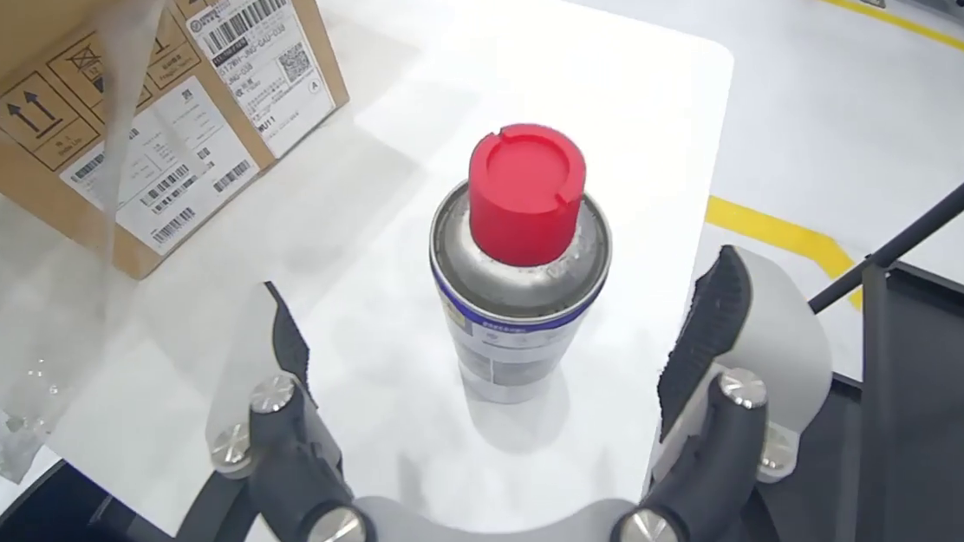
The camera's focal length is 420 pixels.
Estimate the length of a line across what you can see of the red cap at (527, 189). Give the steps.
Physical size ≈ 4.2 cm
Edge pixels: (527, 124), (527, 266)
Apparent size = 266 - 124 = 142 px
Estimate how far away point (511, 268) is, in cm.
13.1
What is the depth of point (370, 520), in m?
0.060
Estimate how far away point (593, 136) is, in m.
0.377
